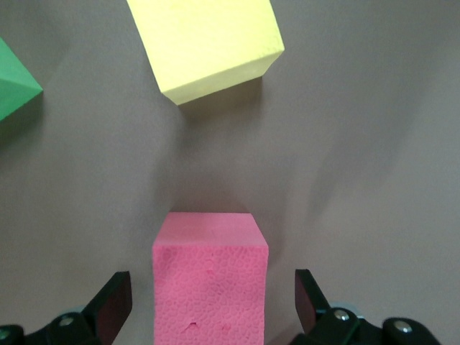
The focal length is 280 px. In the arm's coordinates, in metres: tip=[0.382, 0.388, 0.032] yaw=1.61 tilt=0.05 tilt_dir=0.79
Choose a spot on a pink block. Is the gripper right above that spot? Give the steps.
Pink block: pixel (211, 255)
Spot straight below the gripper: (213, 274)
Error right in the picture ≈ 0.000 m
Error up in the picture ≈ 0.024 m
Picture right, in the arm's axes = (cos(yaw), sin(yaw)) = (cos(1.61), sin(1.61)) = (-0.039, 0.999)
Picture up, in the arm's axes = (-sin(yaw), cos(yaw)) = (-0.999, -0.039)
Move = error right × picture right + error up × picture up = 0.000 × (-0.039, 0.999) + 0.024 × (-0.999, -0.039) = (-0.024, -0.001) m
New position = tip + move = (0.382, 0.388) + (-0.024, -0.001) = (0.358, 0.387) m
Distance to move = √((-0.024)² + (-0.001)²) = 0.024 m
Lined up (within 0.02 m)? 0.024 ≥ 0.02, so no
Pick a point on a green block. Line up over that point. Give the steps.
Green block: pixel (19, 88)
Spot straight below the gripper: (213, 274)
Error right in the picture ≈ -0.110 m
Error up in the picture ≈ 0.110 m
Picture right, in the arm's axes = (cos(yaw), sin(yaw)) = (cos(1.61), sin(1.61)) = (-0.039, 0.999)
Picture up, in the arm's axes = (-sin(yaw), cos(yaw)) = (-0.999, -0.039)
Move = error right × picture right + error up × picture up = -0.110 × (-0.039, 0.999) + 0.110 × (-0.999, -0.039) = (-0.106, -0.114) m
New position = tip + move = (0.382, 0.388) + (-0.106, -0.114) = (0.276, 0.274) m
Distance to move = √((-0.106)² + (-0.114)²) = 0.156 m
Lined up already (within 0.02 m)? 0.156 ≥ 0.02, so no
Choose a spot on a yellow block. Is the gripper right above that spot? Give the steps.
Yellow block: pixel (206, 46)
Spot straight below the gripper: (213, 274)
Error right in the picture ≈ 0.000 m
Error up in the picture ≈ 0.121 m
Picture right, in the arm's axes = (cos(yaw), sin(yaw)) = (cos(1.61), sin(1.61)) = (-0.039, 0.999)
Picture up, in the arm's axes = (-sin(yaw), cos(yaw)) = (-0.999, -0.039)
Move = error right × picture right + error up × picture up = 0.000 × (-0.039, 0.999) + 0.121 × (-0.999, -0.039) = (-0.121, -0.005) m
New position = tip + move = (0.382, 0.388) + (-0.121, -0.005) = (0.261, 0.383) m
Distance to move = √((-0.121)² + (-0.005)²) = 0.121 m
Lined up (within 0.02 m)? 0.121 ≥ 0.02, so no
